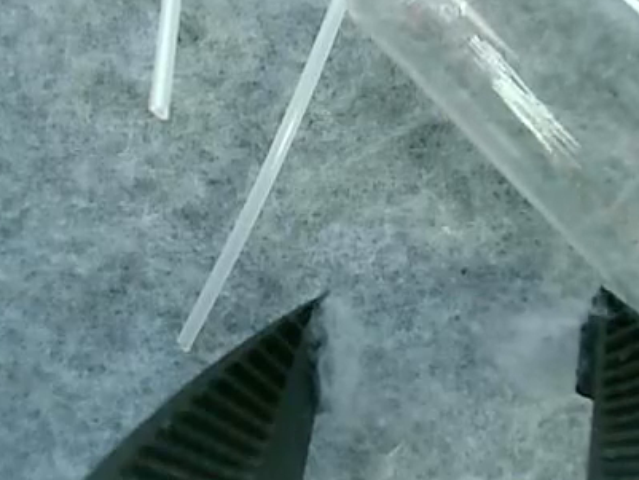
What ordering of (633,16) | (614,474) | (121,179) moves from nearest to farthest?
(614,474) < (633,16) < (121,179)

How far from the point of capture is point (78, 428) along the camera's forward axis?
0.463 ft

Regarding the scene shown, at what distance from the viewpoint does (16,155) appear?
0.474ft

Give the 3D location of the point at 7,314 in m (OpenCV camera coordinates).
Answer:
(-0.060, 0.014, 0.144)

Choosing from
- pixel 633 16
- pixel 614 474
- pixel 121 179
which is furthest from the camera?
pixel 121 179

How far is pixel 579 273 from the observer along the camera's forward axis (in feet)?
0.423

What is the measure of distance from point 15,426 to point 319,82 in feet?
0.286

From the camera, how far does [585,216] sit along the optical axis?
12.7cm

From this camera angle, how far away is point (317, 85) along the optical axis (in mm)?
136

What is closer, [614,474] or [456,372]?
[614,474]

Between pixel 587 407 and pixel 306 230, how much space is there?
6.0 cm

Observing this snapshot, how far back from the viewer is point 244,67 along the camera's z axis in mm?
138

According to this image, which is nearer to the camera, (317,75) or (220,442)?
(220,442)

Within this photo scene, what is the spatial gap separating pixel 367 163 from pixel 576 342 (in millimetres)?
50

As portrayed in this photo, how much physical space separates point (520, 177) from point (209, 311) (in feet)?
0.208

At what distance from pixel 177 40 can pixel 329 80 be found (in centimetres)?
3.1

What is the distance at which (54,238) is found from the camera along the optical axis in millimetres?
143

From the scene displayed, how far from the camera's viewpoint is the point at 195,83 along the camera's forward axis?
14.0 cm

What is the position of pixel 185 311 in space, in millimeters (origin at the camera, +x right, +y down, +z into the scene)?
(-25, 13, 139)

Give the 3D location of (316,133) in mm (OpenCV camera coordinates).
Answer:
(-1, -20, 136)

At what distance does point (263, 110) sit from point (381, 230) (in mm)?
32

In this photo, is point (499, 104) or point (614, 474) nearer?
point (614, 474)

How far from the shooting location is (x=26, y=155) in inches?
5.67
